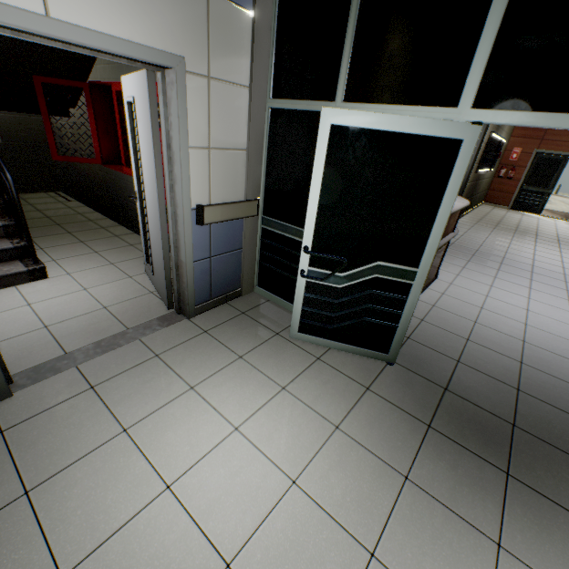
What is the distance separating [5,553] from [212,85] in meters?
3.03

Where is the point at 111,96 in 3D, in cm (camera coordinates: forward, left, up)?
(411, 241, 263)

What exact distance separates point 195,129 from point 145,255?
1.73 meters

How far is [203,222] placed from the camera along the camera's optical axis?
2.67 m

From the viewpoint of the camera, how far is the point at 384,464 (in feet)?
6.10

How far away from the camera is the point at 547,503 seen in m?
1.75

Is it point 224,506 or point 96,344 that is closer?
point 224,506

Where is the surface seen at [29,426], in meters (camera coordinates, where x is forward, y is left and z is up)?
(1.84, 1.60, -0.89)

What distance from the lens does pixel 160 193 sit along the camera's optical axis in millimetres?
2551

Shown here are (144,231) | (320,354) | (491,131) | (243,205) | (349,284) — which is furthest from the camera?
(491,131)

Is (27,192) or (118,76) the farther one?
(27,192)

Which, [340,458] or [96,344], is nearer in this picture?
[340,458]

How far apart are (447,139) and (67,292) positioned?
382 cm

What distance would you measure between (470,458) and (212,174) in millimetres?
2950

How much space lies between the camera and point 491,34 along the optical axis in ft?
5.44

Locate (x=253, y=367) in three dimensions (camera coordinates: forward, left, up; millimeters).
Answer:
(2491, 269, -714)

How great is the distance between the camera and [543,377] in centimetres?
278

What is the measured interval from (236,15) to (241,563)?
3.49 m

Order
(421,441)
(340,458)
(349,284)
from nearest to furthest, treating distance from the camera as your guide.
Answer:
(340,458) < (421,441) < (349,284)

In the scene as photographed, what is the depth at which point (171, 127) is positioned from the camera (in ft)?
7.37

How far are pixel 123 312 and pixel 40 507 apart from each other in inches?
70.2

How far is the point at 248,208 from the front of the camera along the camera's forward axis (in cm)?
303

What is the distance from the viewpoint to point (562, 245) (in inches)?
297
